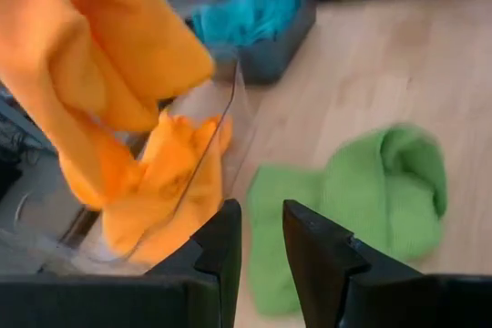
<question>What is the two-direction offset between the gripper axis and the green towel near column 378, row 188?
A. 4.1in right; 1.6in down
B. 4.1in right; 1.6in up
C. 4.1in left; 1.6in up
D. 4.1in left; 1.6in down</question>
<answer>A. 4.1in right; 1.6in down</answer>
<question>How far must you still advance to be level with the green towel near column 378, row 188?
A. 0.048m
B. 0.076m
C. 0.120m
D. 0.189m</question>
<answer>C. 0.120m</answer>
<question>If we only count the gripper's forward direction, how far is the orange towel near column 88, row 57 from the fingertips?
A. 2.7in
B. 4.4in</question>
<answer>B. 4.4in</answer>
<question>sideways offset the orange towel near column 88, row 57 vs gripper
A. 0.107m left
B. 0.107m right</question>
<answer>A. 0.107m left</answer>
